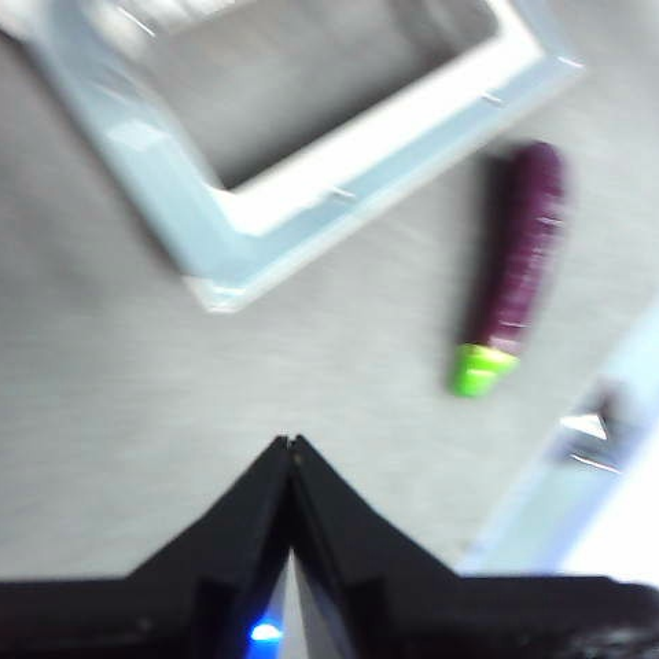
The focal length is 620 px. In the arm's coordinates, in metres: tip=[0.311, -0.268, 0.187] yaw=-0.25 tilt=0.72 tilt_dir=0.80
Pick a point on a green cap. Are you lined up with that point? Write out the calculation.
Green cap: at (481, 371)
Where the gripper would land if lowered straight down: (140, 485)
Offset right in the picture: about 0.181 m
Offset up in the picture: about 0.061 m
Picture right, in the arm's axes = (cos(yaw), sin(yaw)) = (cos(-0.25), sin(-0.25)) = (0.969, -0.247)
Picture up, in the arm's axes = (-sin(yaw), cos(yaw)) = (0.247, 0.969)
Move = offset right * picture right + offset up * picture up = 0.181 * (0.969, -0.247) + 0.061 * (0.247, 0.969) = (0.190, 0.014) m
Goal = tip + move = (0.311, -0.268) + (0.190, 0.014) = (0.501, -0.254) m
Distance to move = sqrt(0.190^2 + 0.014^2) = 0.191 m
Lined up (within 0.02 m)? 0.191 >= 0.02, so no
